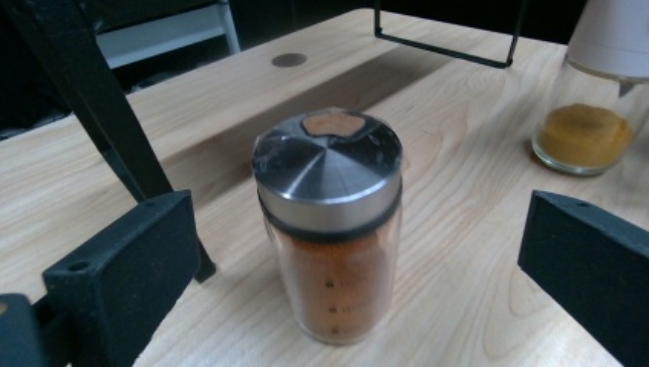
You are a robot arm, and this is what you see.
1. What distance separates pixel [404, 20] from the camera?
55.0 centimetres
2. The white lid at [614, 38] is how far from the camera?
20.3 centimetres
